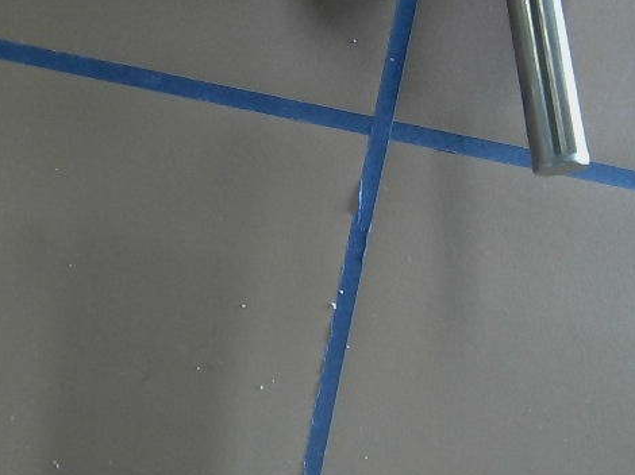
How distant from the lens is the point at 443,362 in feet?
1.072

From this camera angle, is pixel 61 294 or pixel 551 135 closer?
pixel 551 135

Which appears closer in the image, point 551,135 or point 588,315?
point 551,135

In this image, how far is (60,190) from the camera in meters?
0.322

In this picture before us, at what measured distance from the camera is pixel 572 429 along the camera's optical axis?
12.94 inches

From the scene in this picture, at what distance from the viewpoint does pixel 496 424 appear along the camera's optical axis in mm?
328

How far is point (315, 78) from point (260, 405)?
17.1 cm

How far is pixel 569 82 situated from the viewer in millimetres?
212

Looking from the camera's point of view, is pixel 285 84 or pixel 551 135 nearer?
pixel 551 135

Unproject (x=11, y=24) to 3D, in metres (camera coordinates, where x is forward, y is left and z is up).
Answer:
(0.318, 0.155, 0.108)

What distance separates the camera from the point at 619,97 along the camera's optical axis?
32.3 centimetres

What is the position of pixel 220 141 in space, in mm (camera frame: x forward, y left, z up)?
(321, 50, 50)

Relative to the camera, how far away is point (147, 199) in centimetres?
32.2

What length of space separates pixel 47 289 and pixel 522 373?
0.816ft

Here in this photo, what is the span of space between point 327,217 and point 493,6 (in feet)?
0.463

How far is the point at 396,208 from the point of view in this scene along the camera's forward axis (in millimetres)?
324

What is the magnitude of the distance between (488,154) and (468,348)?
0.103 m

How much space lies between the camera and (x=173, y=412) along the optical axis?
0.326 meters

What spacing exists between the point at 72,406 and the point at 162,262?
0.087 meters

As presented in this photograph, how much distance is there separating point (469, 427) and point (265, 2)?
245 mm

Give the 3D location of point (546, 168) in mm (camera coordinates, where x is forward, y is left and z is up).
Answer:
(210, -78, 24)
